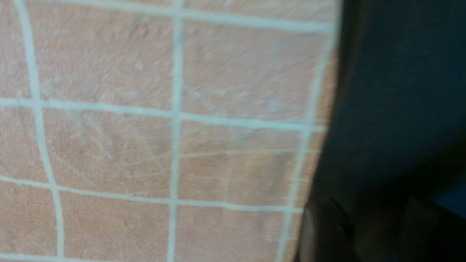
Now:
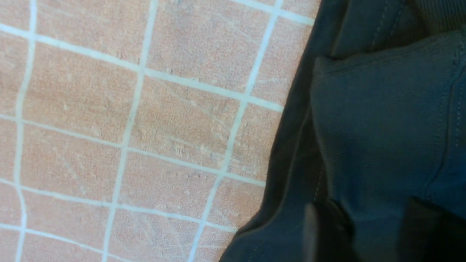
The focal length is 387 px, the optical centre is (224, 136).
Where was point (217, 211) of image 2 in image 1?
[193, 92]
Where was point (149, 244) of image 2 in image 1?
[108, 161]
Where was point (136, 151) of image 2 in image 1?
[40, 0]
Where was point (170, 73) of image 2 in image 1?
out of view
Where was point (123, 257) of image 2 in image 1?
[79, 187]
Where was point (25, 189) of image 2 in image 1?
out of view
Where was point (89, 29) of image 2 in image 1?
out of view
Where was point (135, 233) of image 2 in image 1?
[83, 147]
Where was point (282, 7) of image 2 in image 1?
out of view
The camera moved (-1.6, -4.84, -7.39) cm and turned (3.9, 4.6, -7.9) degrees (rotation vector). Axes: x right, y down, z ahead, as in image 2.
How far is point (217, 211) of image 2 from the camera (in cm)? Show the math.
In image 1: (193, 92)
Lens distortion: small
With the camera's turn undone = (193, 92) rotated by (-3.9, -4.6, 7.9) degrees = (166, 112)
Disparity in y = 112 - 211 = -99 px
Pixels from centre = 112 - 136 = -24 px
Depth = (focal length * move down - pixels from centre * move ahead) / disparity = (387 * (-4.84) - (-24) * (-7.39)) / (-99) = (-1873.08 - 177.36) / (-99) = -2050.44 / (-99) = 20.7 cm
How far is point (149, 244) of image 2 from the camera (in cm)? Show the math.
In image 1: (108, 161)
Lens distortion: small
With the camera's turn undone = (108, 161) rotated by (-3.9, -4.6, 7.9) degrees = (68, 170)
Disparity in x = 68 - 149 = -81 px
Pixels from centre = 68 - 224 = -156 px
Depth = (focal length * move right - pixels from centre * move ahead) / disparity = (387 * (-1.6) - (-156) * (-7.39)) / (-81) = (-619.2 - 1152.84) / (-81) = -1772.04 / (-81) = 21.9 cm
